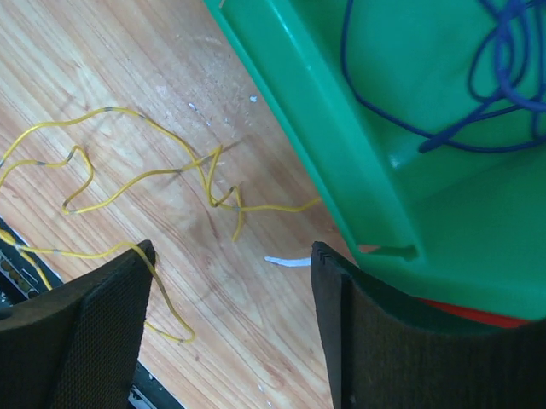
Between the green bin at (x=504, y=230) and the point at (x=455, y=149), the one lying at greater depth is the point at (x=455, y=149).
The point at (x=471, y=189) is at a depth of 5.3 inches.
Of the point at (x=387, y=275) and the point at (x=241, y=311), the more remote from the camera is the point at (x=241, y=311).
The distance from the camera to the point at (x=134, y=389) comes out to 8.0 inches.
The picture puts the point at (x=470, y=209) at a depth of 4.8 inches.
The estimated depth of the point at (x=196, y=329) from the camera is 7.3 inches.
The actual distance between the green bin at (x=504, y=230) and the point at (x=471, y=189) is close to 1.3 inches.
